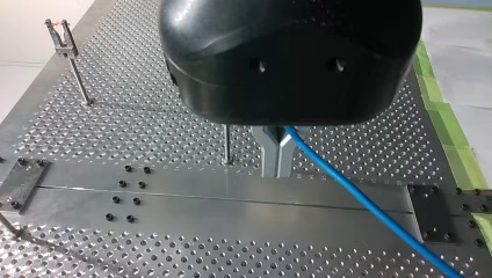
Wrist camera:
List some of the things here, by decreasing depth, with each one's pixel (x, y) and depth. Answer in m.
- thin metal post: [87, 101], 0.668 m
- thin metal post: [226, 159], 0.583 m
- metal post with clamp: [67, 49], 0.574 m

